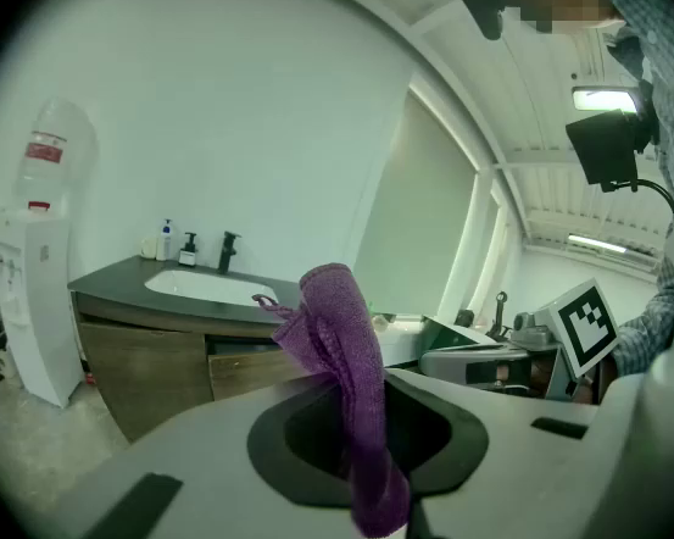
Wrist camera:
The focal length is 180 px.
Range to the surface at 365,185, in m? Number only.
1.100
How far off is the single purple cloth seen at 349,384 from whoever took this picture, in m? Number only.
0.083
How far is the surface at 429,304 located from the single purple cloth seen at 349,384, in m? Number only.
2.206
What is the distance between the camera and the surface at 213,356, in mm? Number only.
431
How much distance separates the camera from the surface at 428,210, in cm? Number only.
159.8
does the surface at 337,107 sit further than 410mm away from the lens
Yes.
